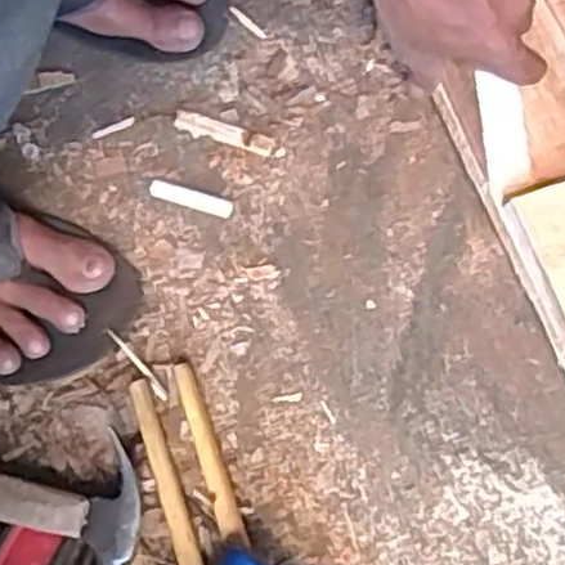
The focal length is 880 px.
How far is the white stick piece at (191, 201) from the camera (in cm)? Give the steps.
Edge pixels: (149, 186), (233, 212)
Actual size: about 6.1 cm
Size in pixels = sqrt((233 - 149)^2 + (212 - 186)^2) = 88 px
Distance from the camera = focal length * actual size / size in pixels = 880 * 6.1 / 88 = 61.0 cm
